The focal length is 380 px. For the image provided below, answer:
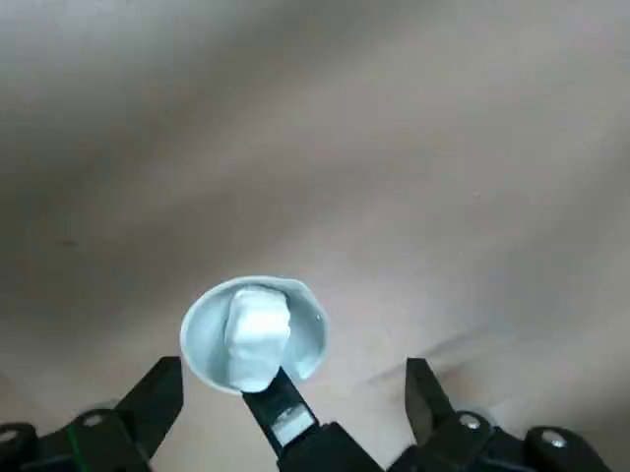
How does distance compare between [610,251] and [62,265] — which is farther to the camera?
[610,251]

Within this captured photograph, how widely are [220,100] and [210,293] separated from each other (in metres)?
0.202

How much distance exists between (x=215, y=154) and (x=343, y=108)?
124 millimetres

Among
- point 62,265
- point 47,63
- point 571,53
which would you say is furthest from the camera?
point 62,265

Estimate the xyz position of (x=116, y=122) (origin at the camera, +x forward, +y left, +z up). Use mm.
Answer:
(337, 178, 106)

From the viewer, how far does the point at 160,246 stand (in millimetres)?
382

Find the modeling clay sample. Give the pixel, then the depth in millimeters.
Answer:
[257, 335], 195 millimeters

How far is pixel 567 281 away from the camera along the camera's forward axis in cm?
42.2

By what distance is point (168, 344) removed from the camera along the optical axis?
42.3cm

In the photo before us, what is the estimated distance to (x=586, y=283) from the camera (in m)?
0.425

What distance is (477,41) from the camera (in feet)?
1.080

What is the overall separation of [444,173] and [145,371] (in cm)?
38.9

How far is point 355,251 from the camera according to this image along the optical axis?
15.54 inches

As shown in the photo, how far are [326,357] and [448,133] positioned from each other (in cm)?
27.4

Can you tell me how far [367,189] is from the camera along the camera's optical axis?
37.2cm

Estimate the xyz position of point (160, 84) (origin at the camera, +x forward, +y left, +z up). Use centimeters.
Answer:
(32.8, 13.4, 13.6)

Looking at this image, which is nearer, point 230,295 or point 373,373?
point 230,295

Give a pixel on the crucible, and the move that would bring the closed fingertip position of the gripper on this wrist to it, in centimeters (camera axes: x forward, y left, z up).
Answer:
(202, 339), offset (4.7, 5.3, -0.2)

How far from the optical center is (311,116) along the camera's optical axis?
1.131ft
